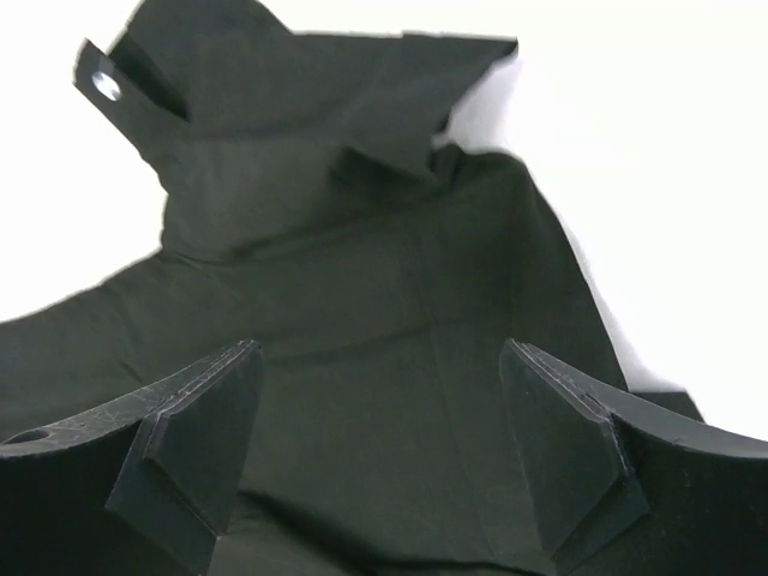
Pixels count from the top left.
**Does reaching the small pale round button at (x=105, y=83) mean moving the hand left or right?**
left

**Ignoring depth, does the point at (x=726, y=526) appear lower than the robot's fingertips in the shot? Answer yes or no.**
yes

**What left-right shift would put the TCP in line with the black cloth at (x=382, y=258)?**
0.3 cm right

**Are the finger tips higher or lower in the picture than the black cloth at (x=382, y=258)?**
lower

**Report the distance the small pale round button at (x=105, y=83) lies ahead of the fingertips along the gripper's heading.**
18.1 cm

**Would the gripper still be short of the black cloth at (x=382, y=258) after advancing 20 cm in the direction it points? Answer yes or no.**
no

